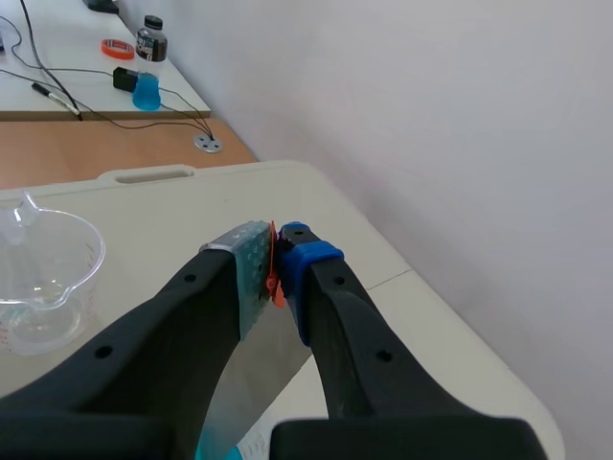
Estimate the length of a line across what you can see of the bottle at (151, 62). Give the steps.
Physical span ≈ 5.6 cm
Opposite edges: (138, 61), (161, 63)
Span in pixels = √((161 − 138)² + (63 − 61)²) = 23 px
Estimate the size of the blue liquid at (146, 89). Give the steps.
Physical span ≈ 8.8 cm
Opposite edges: (146, 73), (146, 109)
Span in pixels = 109 − 73 = 36 px
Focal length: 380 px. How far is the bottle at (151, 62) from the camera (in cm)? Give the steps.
Distance from the camera = focal length × physical span / span in pixels = 380 × 5.6 / 23 = 92.5 cm
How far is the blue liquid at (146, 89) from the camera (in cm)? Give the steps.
Distance from the camera = focal length × physical span / span in pixels = 380 × 8.8 / 36 = 92.9 cm
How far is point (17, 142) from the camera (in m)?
0.735
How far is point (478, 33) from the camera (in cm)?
53.3
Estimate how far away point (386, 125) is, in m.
0.685
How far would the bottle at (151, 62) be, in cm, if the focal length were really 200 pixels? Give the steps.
Distance from the camera = focal length × physical span / span in pixels = 200 × 5.6 / 23 = 48.7 cm
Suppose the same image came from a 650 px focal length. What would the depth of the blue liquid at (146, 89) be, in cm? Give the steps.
Distance from the camera = focal length × physical span / span in pixels = 650 × 8.8 / 36 = 158.9 cm
